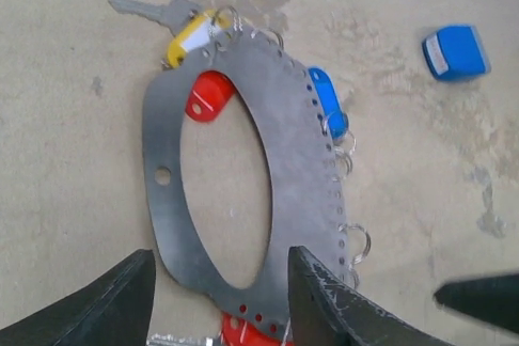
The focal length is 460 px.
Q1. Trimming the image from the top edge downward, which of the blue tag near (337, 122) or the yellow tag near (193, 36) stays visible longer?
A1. the blue tag

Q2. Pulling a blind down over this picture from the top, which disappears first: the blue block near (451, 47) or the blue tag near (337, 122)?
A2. the blue block

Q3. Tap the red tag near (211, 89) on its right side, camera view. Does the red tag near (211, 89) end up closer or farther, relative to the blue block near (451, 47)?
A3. farther

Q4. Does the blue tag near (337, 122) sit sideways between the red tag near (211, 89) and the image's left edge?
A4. no

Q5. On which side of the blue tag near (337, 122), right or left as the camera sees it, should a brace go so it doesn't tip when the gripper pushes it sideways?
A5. right

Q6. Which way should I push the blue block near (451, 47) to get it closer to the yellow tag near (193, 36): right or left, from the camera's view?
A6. left

